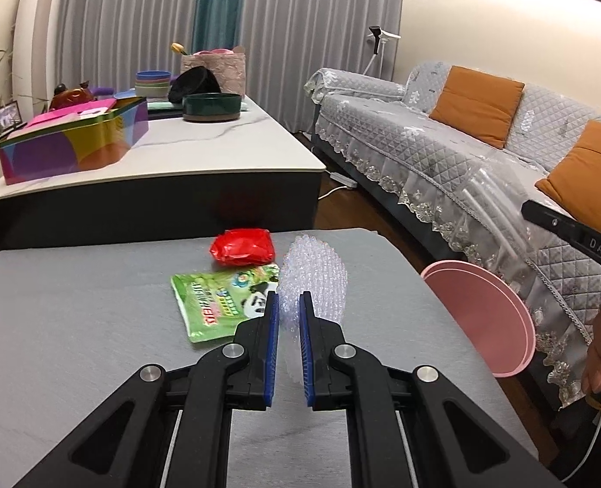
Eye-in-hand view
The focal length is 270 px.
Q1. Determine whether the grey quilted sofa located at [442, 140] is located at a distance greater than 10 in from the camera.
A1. Yes

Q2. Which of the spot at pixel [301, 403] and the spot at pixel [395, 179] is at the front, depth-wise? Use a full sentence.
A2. Between the spot at pixel [395, 179] and the spot at pixel [301, 403], the nearer to the camera turns out to be the spot at pixel [301, 403].

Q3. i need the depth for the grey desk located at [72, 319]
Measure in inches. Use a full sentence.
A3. The depth of the grey desk located at [72, 319] is 8.2 in.

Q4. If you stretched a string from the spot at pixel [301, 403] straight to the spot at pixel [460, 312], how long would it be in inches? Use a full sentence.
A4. The distance from the spot at pixel [301, 403] to the spot at pixel [460, 312] is 17.3 in.

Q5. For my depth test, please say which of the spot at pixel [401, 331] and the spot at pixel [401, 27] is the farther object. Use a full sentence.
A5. Between the spot at pixel [401, 331] and the spot at pixel [401, 27], the one lying at greater depth is the spot at pixel [401, 27].

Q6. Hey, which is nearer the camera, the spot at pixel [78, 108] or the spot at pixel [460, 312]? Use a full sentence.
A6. Comparing the spot at pixel [78, 108] with the spot at pixel [460, 312], the nearer to the camera is the spot at pixel [78, 108].

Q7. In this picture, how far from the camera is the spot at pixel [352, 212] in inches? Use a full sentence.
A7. The distance between the lens and the spot at pixel [352, 212] is 44.9 in.

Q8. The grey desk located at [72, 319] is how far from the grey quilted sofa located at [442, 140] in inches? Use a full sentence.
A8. distance from the grey quilted sofa located at [442, 140] to the grey desk located at [72, 319] is roughly 39.5 in

